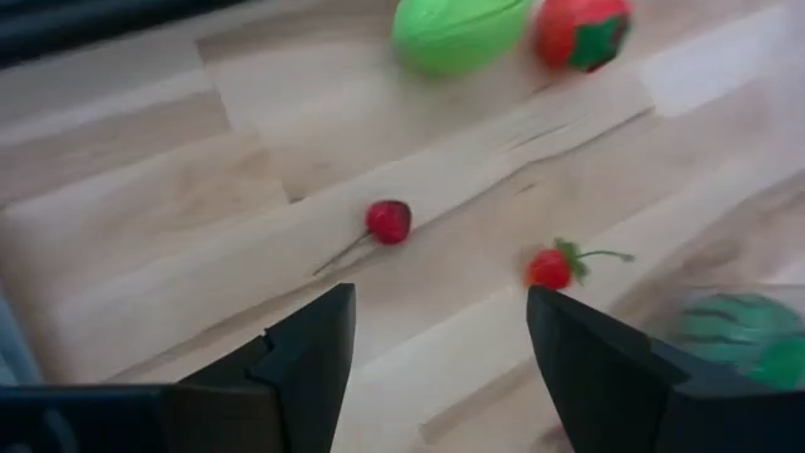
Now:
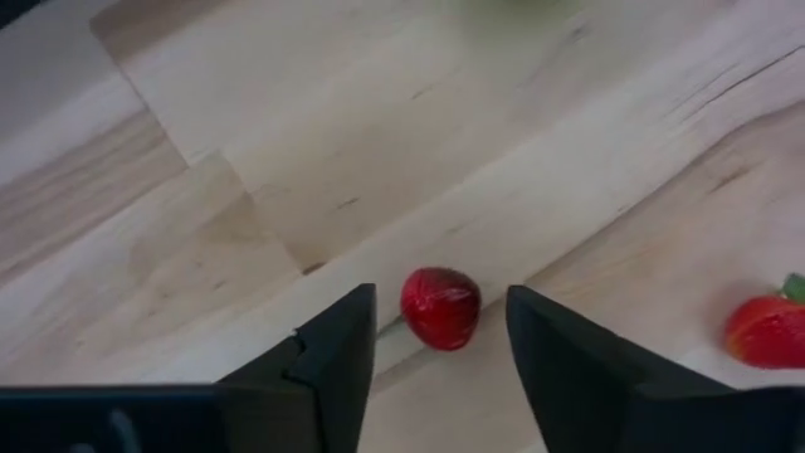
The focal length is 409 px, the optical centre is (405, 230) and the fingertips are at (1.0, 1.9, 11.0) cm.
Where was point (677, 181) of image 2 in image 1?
[499, 185]
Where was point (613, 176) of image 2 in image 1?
[468, 176]
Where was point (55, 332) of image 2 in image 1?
[117, 214]
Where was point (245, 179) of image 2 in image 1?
[265, 141]
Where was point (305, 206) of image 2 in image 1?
[297, 163]
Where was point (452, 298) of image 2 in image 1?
[398, 215]
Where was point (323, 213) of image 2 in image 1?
[308, 169]
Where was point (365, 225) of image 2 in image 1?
[331, 180]
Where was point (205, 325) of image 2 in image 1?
[221, 224]
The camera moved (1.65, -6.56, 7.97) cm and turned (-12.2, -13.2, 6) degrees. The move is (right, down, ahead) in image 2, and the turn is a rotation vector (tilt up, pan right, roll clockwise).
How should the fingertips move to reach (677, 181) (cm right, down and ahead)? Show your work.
Match in image 1: (499, 185)
Lens distortion: small
Without the rotation = (499, 185) rotated by (12.2, 13.2, -6) degrees = (603, 68)
Shift in y = 68 - 181 = -113 px
Pixels from centre = 68 - 230 = -162 px
Depth = (focal length * move down - pixels from centre * move ahead) / shift = (409 * (-6.56) - (-162) * 7.97) / (-113) = (-2683.04 - (-1291.14)) / (-113) = -1391.9 / (-113) = 12.3 cm
Right of the camera = (x - centre x) * depth / focal length = (677 - 405) * 12.3 / 409 = 8.2 cm
Down from the camera = (y - centre y) * depth / focal length = (181 - 230) * 12.3 / 409 = -1.5 cm
Offset = (right, down, depth) - fingertips = (8.2, -1.5, 12.3) - (1.0, 1.9, 11.0) = (7.2, -3.4, 1.3) cm
Between the fingers? no
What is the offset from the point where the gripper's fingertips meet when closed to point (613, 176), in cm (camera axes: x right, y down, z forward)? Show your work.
Match in image 1: (468, 176)
Lens distortion: small
Without the rotation = (468, 176) rotated by (12.2, 13.2, -6) degrees = (565, 64)
Shift in y = 64 - 176 = -112 px
Pixels from centre = 64 - 230 = -166 px
Depth = (focal length * move down - pixels from centre * move ahead) / shift = (409 * (-6.56) - (-166) * 7.97) / (-112) = (-2683.04 - (-1323.02)) / (-112) = -1360.02 / (-112) = 12.1 cm
Right of the camera = (x - centre x) * depth / focal length = (613 - 405) * 12.1 / 409 = 6.2 cm
Down from the camera = (y - centre y) * depth / focal length = (176 - 230) * 12.1 / 409 = -1.6 cm
Offset = (right, down, depth) - fingertips = (6.2, -1.6, 12.1) - (1.0, 1.9, 11.0) = (5.2, -3.5, 1.1) cm
Between the fingers? no
